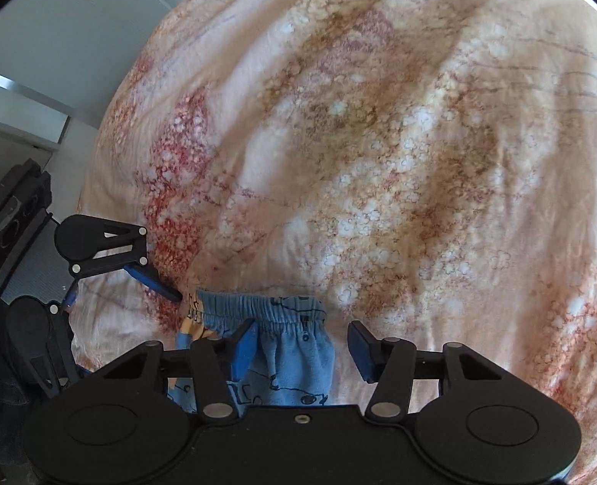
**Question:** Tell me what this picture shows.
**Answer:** A black gripper with blue fingertips is over a small blue printed garment on a mottled, wrinkled cloth, with another similar gripper at the left.

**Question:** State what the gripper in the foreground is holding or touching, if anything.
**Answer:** Its jaws are open around part of a small blue garment, and it doesn't appear to be gripping anything firmly.

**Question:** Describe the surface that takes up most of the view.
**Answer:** It is a wrinkled, pale pinkish fabric with mottled red, brown and white patches.

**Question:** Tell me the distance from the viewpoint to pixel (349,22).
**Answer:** Pixel (349,22) is at a depth of 159 mm.

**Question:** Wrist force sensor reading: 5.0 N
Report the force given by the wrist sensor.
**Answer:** 5.0 N

